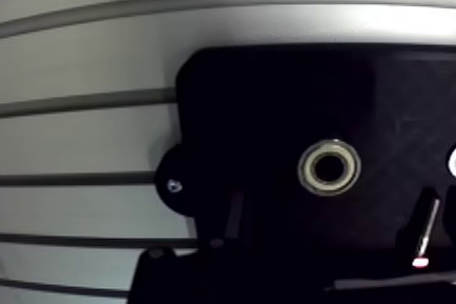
| object width the metal bearing located at (x=332, y=149) | 34mm |
| range to the metal bearing located at (x=332, y=149) | 210mm |
